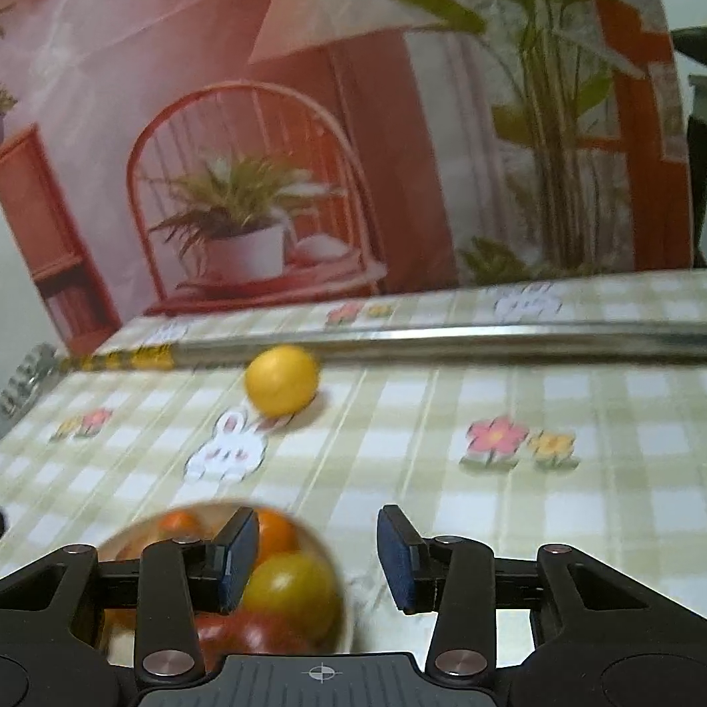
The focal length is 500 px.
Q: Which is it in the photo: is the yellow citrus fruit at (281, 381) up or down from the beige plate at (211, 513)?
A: Up
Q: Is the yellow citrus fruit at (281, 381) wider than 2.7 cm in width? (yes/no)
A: Yes
